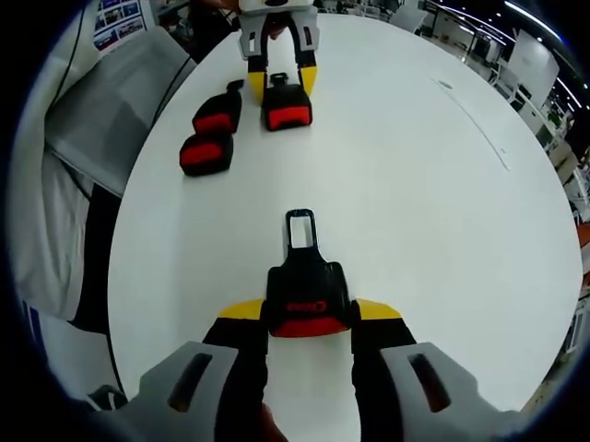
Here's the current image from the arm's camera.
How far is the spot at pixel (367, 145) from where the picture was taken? 194 mm.
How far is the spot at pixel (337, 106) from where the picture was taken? 229 mm.
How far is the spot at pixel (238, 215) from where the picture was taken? 161 mm.
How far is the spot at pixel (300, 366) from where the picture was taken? 109 mm.
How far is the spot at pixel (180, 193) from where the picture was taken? 173 mm.
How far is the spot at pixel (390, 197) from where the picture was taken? 165 mm.
